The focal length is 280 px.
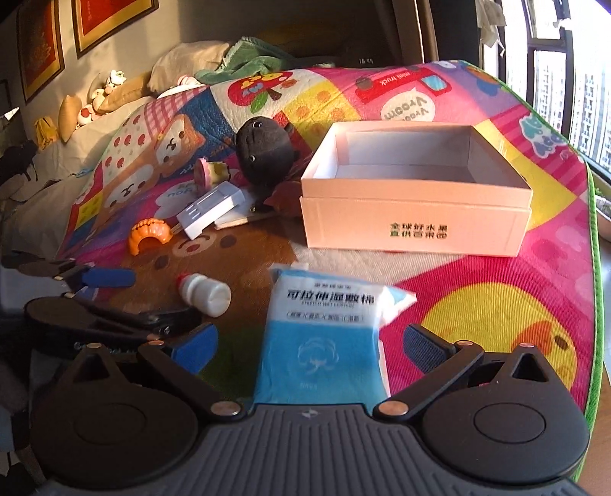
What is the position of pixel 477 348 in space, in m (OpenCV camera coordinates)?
(0.055, 0.029, 0.078)

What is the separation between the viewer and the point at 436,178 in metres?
0.326

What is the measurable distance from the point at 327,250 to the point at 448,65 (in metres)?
0.437

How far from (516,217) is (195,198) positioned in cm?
39.2

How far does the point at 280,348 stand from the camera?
0.115m

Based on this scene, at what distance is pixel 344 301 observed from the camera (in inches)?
5.01

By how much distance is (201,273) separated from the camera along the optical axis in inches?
9.57

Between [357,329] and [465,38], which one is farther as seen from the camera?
[465,38]

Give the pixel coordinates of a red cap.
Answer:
[181, 278]

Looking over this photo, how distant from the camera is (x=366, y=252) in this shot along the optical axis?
241mm

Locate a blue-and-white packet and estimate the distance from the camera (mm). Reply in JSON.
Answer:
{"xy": [320, 332], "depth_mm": 119}

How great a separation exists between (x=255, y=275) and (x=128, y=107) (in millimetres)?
1364

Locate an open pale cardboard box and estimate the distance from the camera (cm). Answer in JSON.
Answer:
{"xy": [412, 229], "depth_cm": 21.9}

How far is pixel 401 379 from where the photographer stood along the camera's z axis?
0.146 m

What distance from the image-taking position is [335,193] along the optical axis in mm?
218

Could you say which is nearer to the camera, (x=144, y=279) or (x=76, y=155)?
(x=144, y=279)

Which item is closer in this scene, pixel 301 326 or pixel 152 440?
pixel 152 440

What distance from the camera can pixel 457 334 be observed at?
16.4cm

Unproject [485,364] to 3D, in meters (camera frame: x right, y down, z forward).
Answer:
(0.054, 0.033, 0.071)

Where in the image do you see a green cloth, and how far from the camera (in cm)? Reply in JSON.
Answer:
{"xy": [251, 57], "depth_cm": 81.2}

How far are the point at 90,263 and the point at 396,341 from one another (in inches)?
13.90
